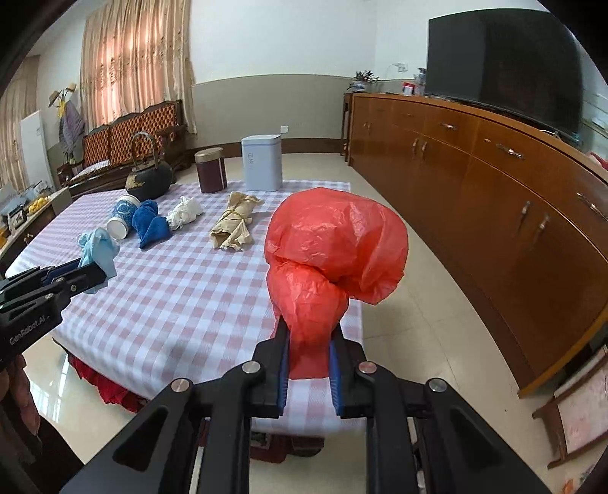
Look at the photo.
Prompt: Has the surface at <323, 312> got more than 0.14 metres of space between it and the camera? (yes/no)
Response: no

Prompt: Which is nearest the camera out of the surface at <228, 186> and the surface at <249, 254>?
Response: the surface at <249, 254>

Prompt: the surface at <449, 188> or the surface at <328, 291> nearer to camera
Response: the surface at <328, 291>

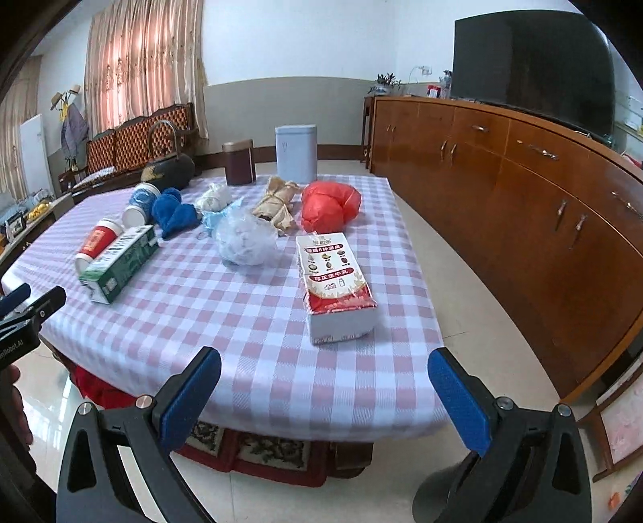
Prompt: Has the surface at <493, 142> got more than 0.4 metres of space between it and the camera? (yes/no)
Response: yes

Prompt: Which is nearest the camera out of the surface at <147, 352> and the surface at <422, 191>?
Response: the surface at <147, 352>

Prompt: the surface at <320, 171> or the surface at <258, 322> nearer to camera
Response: the surface at <258, 322>

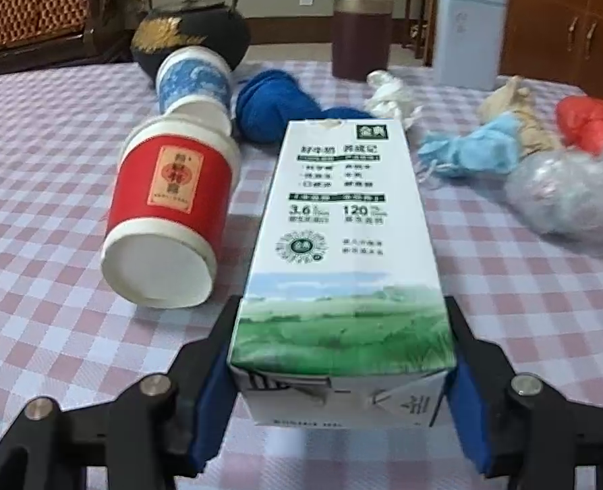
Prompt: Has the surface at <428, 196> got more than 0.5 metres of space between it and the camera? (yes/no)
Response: no

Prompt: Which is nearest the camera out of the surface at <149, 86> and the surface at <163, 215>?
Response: the surface at <163, 215>

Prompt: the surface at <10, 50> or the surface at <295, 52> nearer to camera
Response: the surface at <10, 50>

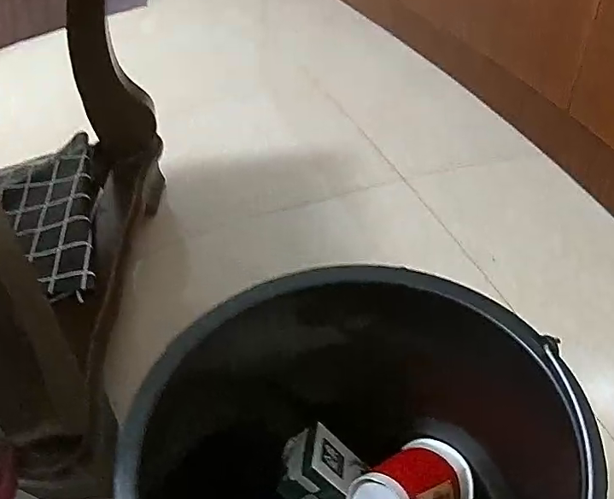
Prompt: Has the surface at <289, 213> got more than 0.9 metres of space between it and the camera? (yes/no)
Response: no

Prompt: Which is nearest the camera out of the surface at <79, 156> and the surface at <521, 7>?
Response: the surface at <79, 156>

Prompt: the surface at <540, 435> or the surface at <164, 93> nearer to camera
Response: the surface at <540, 435>

